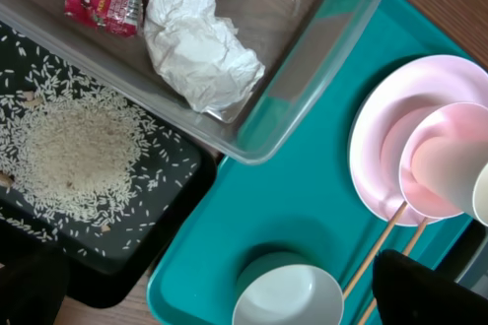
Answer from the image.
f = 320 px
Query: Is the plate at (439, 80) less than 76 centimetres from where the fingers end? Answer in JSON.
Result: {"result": true}
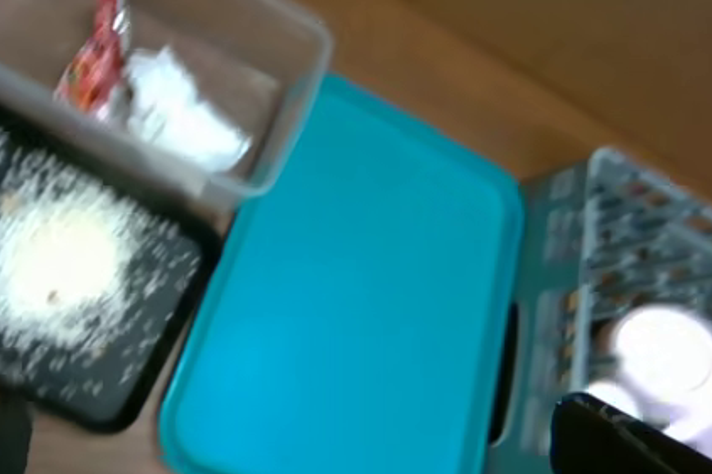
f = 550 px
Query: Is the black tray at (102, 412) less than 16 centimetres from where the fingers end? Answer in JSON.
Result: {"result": false}
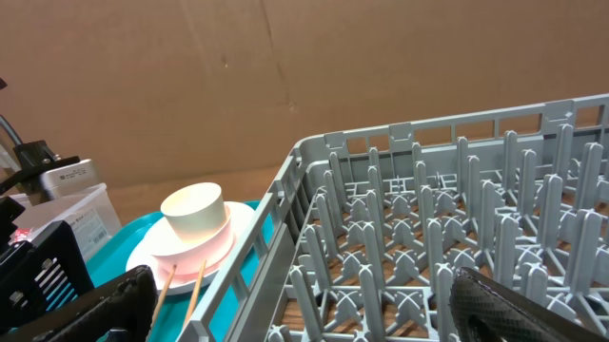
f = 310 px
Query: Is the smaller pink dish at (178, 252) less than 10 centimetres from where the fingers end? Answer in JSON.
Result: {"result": false}
